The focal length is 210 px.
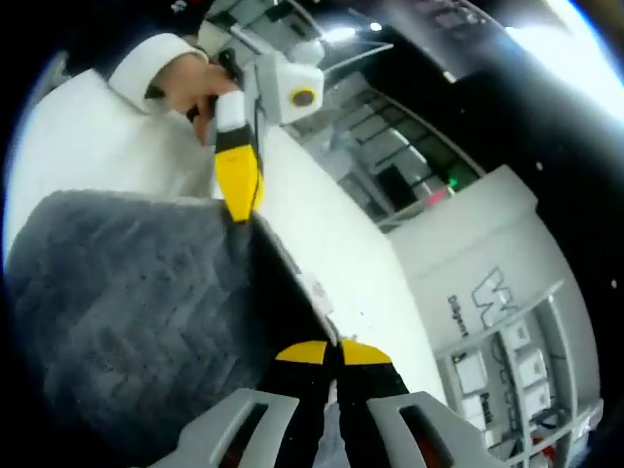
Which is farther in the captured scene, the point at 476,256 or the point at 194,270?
the point at 476,256

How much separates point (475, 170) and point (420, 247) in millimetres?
1777

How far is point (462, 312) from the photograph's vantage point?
1.777 meters

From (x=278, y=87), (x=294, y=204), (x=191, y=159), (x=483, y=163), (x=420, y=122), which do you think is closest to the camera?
(x=278, y=87)

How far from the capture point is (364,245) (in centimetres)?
59.1

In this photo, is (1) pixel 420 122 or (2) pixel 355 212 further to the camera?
(1) pixel 420 122

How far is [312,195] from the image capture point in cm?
47.0

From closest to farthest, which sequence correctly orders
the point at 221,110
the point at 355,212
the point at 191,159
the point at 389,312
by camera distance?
the point at 221,110
the point at 191,159
the point at 389,312
the point at 355,212

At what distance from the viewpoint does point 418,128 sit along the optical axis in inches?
144.36

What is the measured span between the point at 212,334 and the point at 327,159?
7.914 ft

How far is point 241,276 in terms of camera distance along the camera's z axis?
13.4cm

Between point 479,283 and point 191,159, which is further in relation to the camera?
point 479,283

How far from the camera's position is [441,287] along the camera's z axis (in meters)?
2.058

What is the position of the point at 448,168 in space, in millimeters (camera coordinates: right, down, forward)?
(2345, -1180, 2992)

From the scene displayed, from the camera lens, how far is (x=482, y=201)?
2023 millimetres

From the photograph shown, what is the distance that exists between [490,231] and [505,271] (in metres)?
0.537

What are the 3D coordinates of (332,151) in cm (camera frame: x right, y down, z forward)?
(23.0, -95.8, 230.4)

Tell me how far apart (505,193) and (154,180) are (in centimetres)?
313.1

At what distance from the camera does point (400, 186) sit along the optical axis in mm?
3071

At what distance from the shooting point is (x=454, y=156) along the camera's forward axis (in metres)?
2.973

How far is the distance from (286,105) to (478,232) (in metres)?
2.685

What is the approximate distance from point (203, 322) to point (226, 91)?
17.4 centimetres

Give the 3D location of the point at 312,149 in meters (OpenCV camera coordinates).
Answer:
(0.001, -1.072, 2.524)
